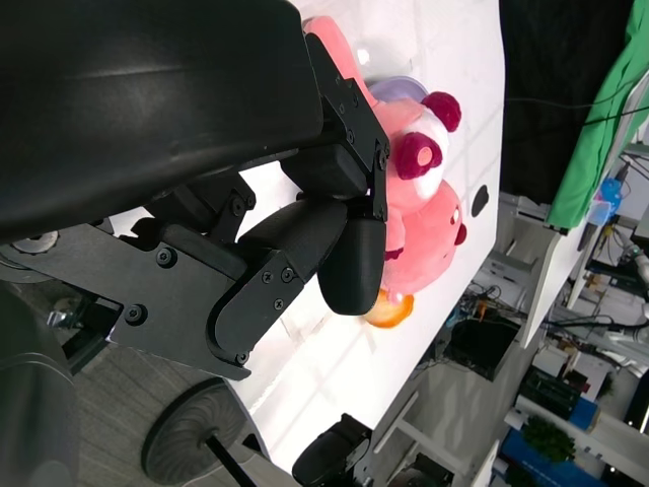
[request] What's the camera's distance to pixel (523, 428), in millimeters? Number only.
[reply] 5563
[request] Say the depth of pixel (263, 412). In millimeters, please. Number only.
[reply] 432
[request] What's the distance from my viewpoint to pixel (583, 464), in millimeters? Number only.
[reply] 5127
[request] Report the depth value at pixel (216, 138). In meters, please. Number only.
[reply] 0.068
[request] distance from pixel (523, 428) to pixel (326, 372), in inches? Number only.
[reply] 245.1
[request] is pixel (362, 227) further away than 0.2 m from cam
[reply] No.
